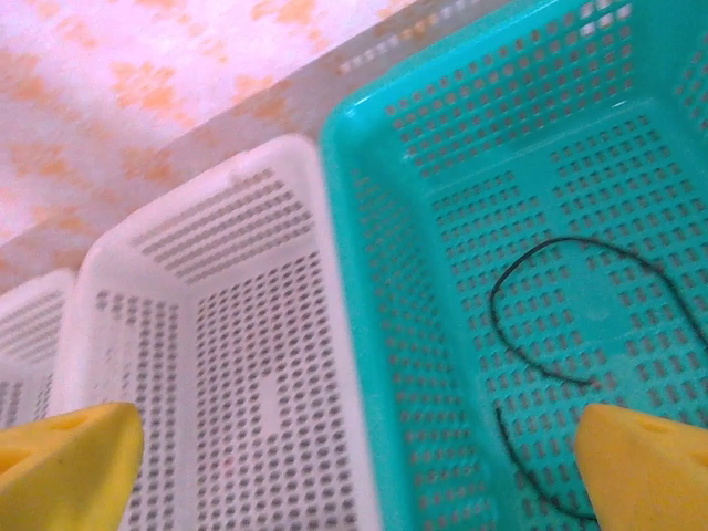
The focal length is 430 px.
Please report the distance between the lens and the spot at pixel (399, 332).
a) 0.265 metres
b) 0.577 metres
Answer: a) 0.265 metres
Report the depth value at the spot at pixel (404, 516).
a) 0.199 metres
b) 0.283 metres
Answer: a) 0.199 metres
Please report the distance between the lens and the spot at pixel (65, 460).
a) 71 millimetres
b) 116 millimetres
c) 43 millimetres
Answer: a) 71 millimetres
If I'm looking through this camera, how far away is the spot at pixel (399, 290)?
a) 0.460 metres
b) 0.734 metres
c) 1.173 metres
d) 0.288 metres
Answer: d) 0.288 metres
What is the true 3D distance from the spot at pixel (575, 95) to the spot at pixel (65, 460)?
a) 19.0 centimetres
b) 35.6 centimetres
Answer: b) 35.6 centimetres
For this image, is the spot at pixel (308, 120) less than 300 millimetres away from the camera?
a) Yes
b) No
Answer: b) No
